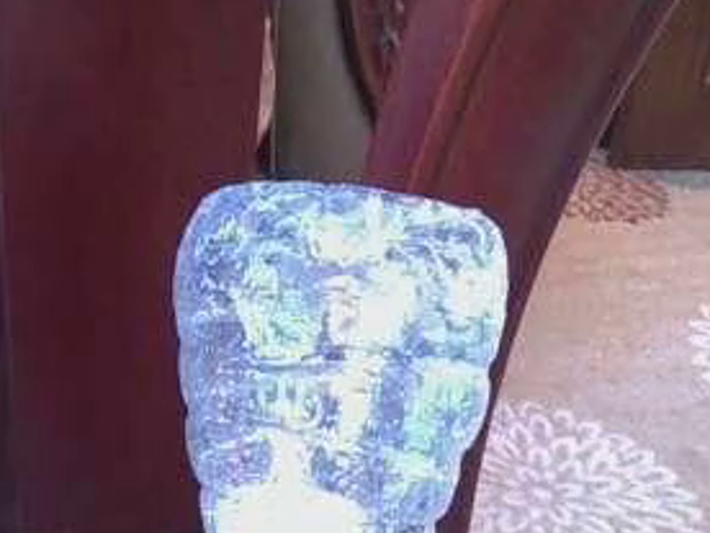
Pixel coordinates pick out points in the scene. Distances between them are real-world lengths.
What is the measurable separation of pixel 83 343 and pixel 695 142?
1.435m

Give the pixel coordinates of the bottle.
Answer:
(333, 390)

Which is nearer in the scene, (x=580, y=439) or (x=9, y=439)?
(x=9, y=439)

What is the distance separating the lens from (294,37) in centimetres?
104.0

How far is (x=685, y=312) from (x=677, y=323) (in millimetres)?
33

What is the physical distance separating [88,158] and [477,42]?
17.02 inches

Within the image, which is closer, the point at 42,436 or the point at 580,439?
the point at 42,436

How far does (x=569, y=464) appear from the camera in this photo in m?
1.097

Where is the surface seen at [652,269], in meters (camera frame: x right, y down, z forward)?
(0.434, 0.006, 1.538)

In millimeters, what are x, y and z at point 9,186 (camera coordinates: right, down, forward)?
(-235, -54, 670)

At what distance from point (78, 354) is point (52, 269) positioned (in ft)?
0.249

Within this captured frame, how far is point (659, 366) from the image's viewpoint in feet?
4.253

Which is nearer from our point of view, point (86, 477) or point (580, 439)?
point (86, 477)

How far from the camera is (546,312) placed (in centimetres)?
138.1

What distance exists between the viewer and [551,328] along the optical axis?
1347mm

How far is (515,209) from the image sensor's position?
36.9 cm

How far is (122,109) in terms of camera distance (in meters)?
0.674

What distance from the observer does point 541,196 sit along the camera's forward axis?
0.369 m
